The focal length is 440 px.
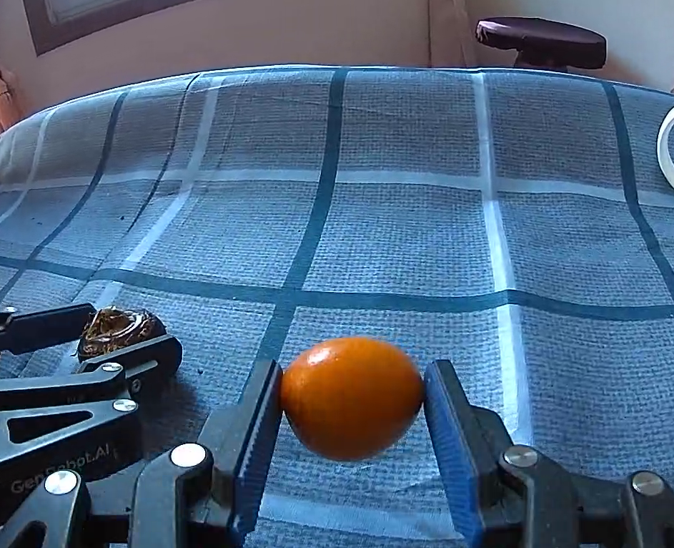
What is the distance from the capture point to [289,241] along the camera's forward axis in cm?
25.1

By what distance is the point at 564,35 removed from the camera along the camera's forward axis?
1469mm

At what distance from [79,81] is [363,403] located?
4.098ft

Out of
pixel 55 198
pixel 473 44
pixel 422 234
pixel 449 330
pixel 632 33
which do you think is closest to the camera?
pixel 449 330

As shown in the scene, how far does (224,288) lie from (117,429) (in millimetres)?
125

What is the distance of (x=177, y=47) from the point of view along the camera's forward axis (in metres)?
1.15

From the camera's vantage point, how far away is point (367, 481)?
0.14 metres

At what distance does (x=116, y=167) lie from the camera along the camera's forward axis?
0.33 m

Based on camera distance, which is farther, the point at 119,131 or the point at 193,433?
the point at 119,131

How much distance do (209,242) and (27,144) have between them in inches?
11.74

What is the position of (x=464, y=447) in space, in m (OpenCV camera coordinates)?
(0.025, 0.034, 0.079)

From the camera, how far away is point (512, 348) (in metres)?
0.17

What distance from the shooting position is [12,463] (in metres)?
0.08

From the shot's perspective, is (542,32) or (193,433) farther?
(542,32)

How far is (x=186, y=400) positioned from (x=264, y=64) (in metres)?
1.49

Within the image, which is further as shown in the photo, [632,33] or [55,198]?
[632,33]

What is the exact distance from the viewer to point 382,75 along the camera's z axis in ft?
0.98

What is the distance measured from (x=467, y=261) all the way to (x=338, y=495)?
135 millimetres

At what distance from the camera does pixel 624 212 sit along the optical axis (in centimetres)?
23.8

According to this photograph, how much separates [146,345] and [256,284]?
0.254 feet

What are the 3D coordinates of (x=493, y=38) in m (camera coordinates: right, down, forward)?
(0.668, -1.004, 1.602)

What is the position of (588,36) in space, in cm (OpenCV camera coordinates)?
(109.4, -103.0, 147.6)

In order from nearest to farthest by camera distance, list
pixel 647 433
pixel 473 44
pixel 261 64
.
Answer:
pixel 647 433 < pixel 261 64 < pixel 473 44
